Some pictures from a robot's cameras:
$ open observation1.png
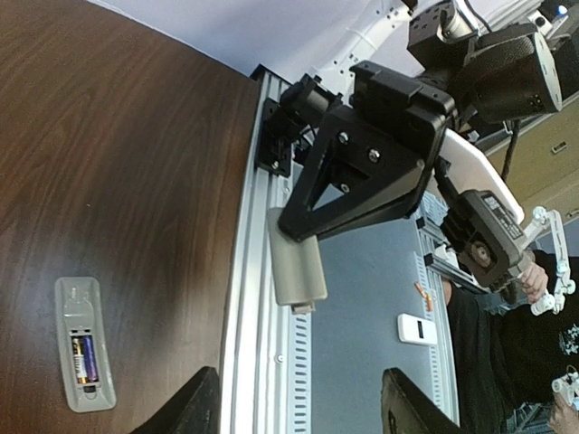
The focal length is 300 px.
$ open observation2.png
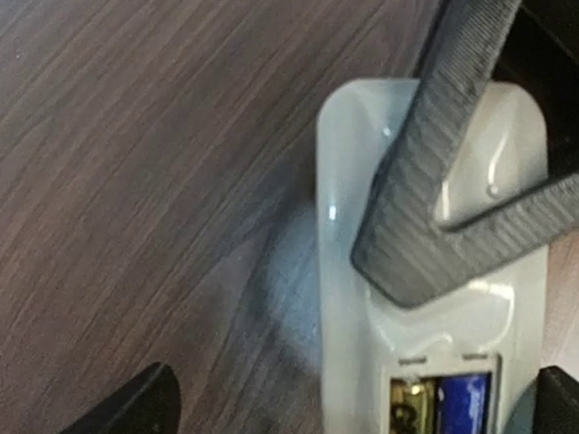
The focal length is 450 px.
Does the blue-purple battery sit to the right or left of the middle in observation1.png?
left
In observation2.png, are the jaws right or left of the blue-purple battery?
left
